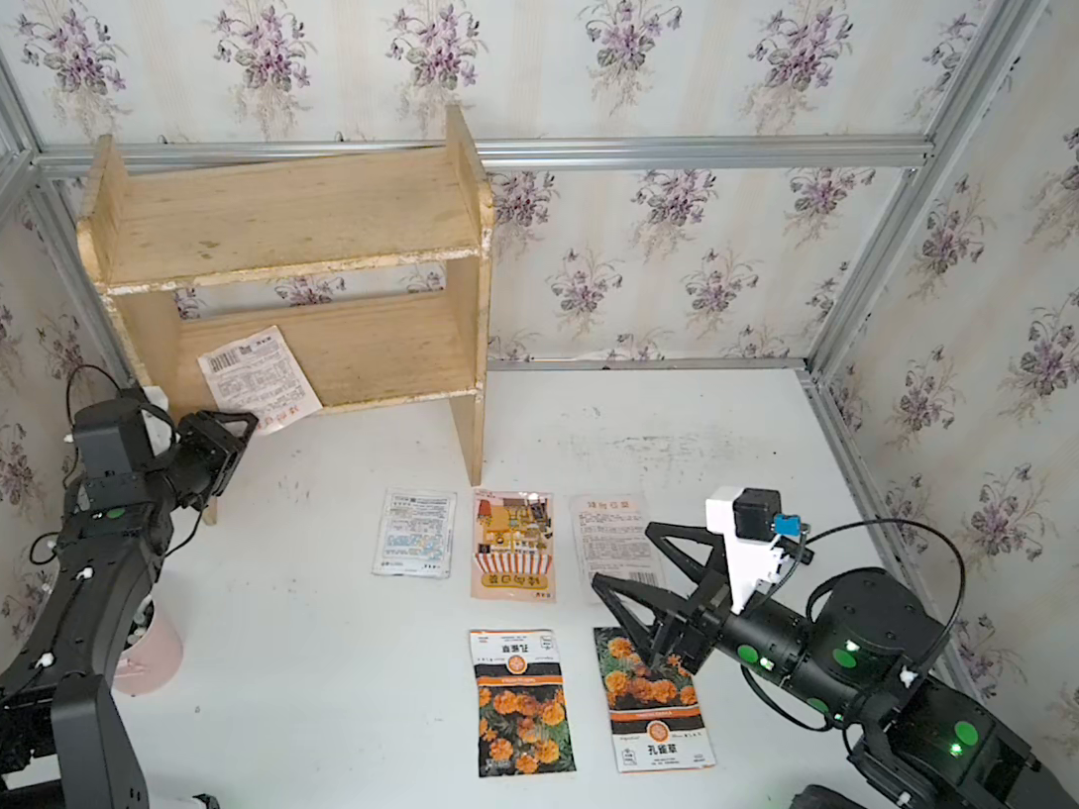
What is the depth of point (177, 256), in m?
0.731
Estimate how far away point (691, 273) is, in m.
1.153
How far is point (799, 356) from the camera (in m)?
1.284
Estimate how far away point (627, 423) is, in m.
1.154
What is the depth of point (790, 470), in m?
1.104
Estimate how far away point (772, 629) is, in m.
0.546
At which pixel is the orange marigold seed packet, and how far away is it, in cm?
(523, 725), 84.6 cm
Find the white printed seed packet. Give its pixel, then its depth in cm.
(417, 527), 102.2 cm
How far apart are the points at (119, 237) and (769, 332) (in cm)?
101.8
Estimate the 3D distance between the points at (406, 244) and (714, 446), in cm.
63.6
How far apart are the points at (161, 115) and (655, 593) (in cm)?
84.8
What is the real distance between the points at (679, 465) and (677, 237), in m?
0.348
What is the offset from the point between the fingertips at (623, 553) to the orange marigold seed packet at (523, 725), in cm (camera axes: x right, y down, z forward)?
-6.6, 23.7, 21.6
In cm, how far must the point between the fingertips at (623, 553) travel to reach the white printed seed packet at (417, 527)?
44.0
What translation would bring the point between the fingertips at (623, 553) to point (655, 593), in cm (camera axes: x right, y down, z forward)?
0.6, 1.8, -7.7
